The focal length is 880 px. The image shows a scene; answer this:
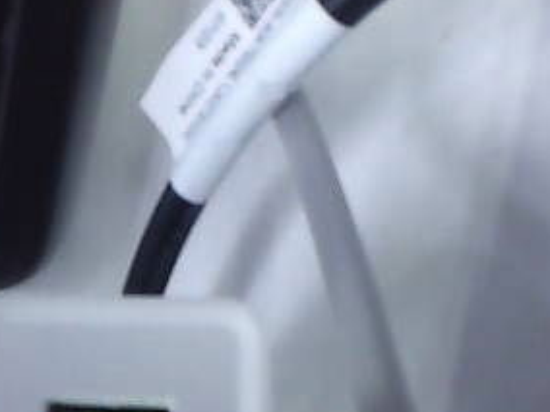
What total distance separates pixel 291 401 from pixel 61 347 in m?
0.07

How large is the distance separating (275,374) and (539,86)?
6.3 centimetres

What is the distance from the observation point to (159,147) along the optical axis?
16.5 cm

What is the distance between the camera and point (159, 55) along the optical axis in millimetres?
165

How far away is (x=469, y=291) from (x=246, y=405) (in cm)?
6.0

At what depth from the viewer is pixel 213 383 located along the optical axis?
0.08m

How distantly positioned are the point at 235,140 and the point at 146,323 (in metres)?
0.04

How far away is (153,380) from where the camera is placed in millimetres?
83

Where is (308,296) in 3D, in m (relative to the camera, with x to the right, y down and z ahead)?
(0.006, 0.015, 0.148)

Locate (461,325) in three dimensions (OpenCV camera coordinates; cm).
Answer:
(2.8, 1.8, 13.5)

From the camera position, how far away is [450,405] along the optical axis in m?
0.14

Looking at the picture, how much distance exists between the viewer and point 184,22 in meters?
0.16

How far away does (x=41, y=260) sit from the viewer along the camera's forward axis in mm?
179

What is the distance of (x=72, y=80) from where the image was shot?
17.0 cm

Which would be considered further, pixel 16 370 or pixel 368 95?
pixel 368 95

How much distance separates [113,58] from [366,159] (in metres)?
0.06

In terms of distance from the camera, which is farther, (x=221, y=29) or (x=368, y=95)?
(x=368, y=95)

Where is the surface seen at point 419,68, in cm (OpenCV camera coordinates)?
(2.2, -2.1, 13.9)

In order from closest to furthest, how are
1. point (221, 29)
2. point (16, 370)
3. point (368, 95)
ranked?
point (16, 370) < point (221, 29) < point (368, 95)

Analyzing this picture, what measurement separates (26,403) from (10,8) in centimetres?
10.1

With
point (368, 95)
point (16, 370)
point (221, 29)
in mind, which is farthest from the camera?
point (368, 95)

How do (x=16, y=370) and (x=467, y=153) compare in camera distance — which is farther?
(x=467, y=153)

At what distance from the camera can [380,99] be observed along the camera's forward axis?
14.2cm
